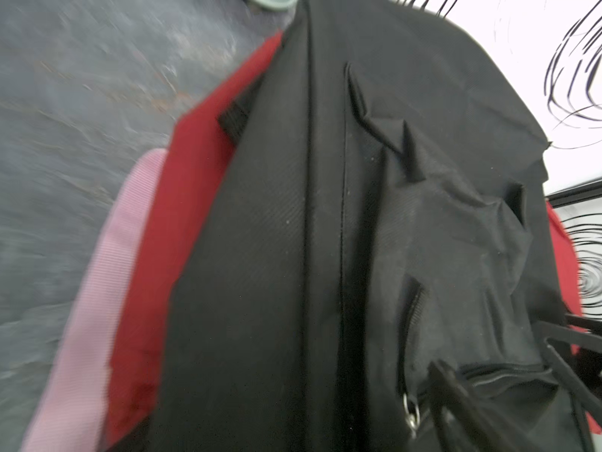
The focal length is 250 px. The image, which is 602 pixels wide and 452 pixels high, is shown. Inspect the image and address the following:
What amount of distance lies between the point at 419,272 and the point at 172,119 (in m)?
0.185

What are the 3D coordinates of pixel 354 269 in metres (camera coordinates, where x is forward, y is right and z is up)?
(0.105, 0.023, -0.017)

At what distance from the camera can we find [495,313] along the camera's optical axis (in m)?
0.169

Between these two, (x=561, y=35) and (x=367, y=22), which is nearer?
(x=367, y=22)

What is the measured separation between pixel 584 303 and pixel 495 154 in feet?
2.293

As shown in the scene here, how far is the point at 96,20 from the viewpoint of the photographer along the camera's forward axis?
171mm

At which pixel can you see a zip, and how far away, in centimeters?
[504, 372], 15.6 centimeters

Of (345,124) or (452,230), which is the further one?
(452,230)

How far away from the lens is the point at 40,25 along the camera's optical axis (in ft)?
0.514

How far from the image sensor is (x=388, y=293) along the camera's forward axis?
0.347 ft

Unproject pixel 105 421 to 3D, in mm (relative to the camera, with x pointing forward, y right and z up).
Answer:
(130, -95, -89)

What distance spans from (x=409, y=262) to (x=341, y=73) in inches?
3.67

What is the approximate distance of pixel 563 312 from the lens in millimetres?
220

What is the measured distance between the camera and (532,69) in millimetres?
415

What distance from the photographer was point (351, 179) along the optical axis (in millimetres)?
111

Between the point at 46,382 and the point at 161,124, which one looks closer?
the point at 46,382

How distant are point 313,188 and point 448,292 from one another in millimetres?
109

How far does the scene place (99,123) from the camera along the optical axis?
15.9 centimetres
